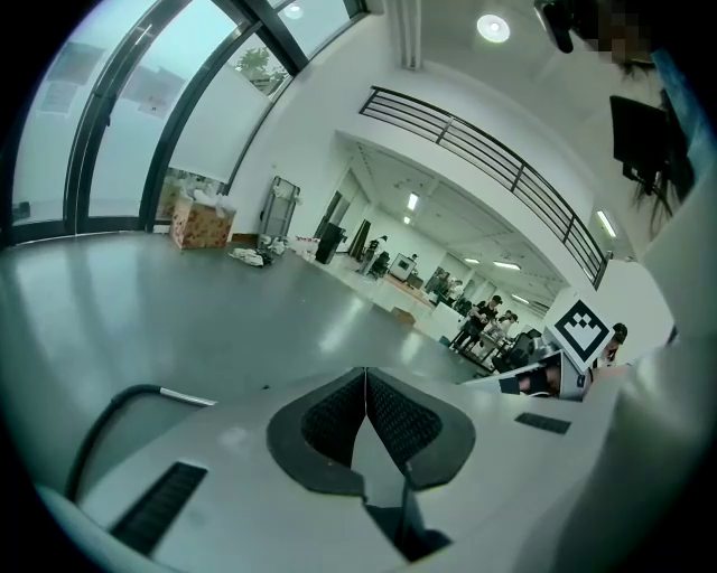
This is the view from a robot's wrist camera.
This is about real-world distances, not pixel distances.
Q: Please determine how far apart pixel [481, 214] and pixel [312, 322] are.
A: 3660 mm
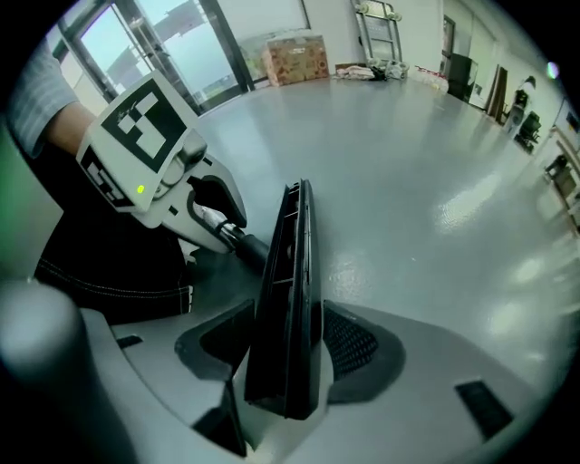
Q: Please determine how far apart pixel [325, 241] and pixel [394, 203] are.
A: 145 mm
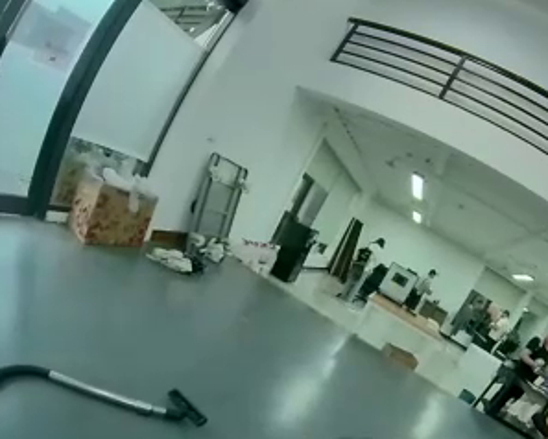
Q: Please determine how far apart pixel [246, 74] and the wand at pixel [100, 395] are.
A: 3002 mm
